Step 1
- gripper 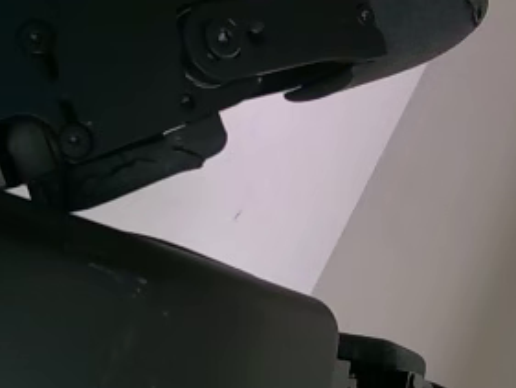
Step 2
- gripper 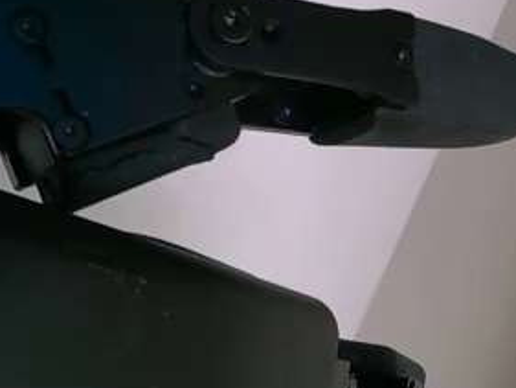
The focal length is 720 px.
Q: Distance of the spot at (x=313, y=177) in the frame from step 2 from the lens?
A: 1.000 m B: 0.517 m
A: B
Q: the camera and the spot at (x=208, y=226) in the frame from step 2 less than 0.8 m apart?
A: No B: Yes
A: B
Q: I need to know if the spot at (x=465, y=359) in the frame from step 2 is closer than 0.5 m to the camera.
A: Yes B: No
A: B
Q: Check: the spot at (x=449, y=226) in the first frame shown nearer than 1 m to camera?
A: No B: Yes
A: B
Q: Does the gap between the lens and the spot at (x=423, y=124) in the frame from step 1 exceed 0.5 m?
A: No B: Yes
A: B
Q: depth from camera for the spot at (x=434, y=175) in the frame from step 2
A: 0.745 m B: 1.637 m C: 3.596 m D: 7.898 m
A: A
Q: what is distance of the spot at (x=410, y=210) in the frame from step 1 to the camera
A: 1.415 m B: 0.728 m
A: B
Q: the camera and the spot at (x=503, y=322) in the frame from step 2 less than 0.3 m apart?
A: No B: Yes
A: A
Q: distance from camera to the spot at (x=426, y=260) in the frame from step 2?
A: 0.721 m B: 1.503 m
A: A
